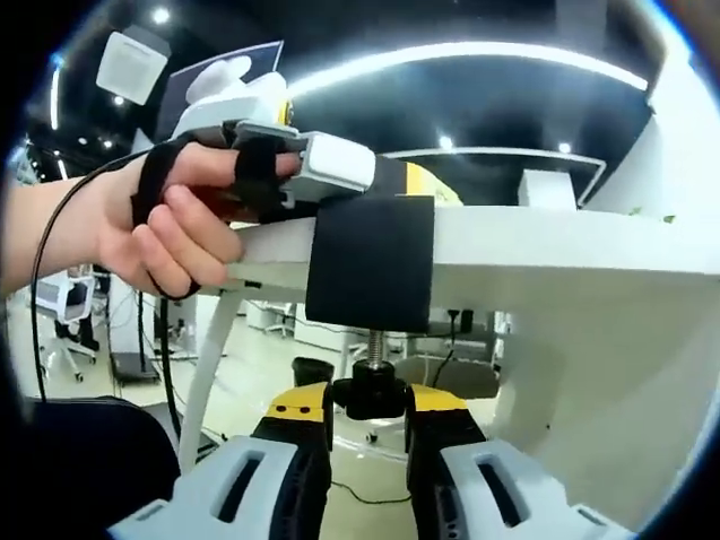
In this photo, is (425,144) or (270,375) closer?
(270,375)

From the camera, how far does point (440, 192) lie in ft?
0.399

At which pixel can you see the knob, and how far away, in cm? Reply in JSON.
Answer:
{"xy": [370, 397], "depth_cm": 9.9}

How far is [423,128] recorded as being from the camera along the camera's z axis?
260.8 cm

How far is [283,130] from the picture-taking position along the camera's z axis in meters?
0.089

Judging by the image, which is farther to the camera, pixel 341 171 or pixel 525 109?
pixel 525 109

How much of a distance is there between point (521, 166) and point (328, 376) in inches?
144.30

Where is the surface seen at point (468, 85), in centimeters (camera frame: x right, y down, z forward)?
(112.6, -198.5, 178.7)

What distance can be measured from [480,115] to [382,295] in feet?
10.261

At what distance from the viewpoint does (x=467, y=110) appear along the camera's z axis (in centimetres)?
214.2

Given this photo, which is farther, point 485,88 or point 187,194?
point 485,88

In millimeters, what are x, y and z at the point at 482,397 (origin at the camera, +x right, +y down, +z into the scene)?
(468, 496, 745)

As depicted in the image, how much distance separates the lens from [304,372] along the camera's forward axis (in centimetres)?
135.7

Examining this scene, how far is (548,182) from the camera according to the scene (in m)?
2.397

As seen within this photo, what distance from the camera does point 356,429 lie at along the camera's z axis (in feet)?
3.601

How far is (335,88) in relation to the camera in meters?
2.135

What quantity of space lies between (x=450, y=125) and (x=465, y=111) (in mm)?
310

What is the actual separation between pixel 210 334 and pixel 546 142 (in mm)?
3782
